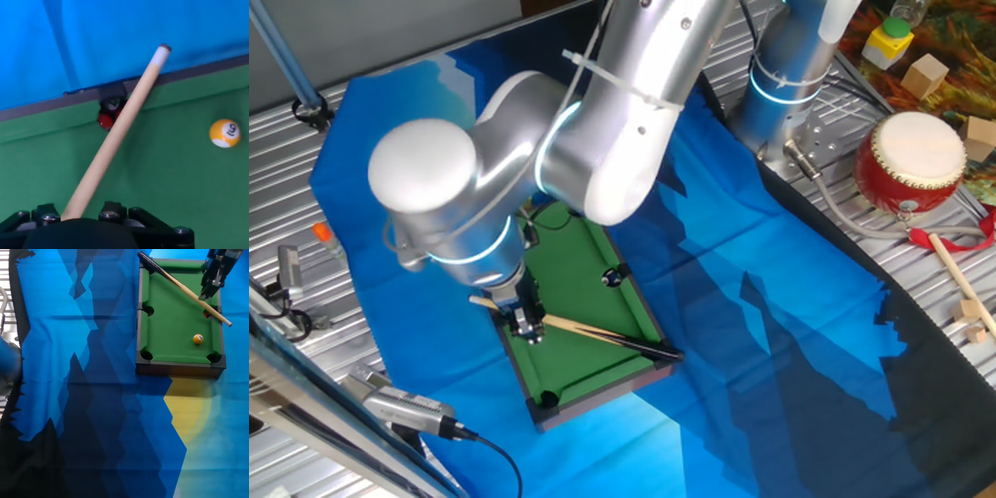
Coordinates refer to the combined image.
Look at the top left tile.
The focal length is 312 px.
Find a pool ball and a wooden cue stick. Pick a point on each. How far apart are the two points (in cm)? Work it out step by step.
Pool ball: at (225, 133), depth ≈ 27.2 cm
Wooden cue stick: at (117, 131), depth ≈ 26.5 cm
Difference in the image plane ≈ 9.3 cm
Depth difference = 27.2 − 26.5 = 0.7 cm
Total distance = √(difference in the image plane² + depth difference²) = √(9.3² + 0.7²) = 9.3 cm
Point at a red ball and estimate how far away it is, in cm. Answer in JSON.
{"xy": [104, 121], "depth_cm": 31.4}
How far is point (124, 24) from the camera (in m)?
0.33
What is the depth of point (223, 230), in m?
0.31
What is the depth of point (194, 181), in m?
0.30
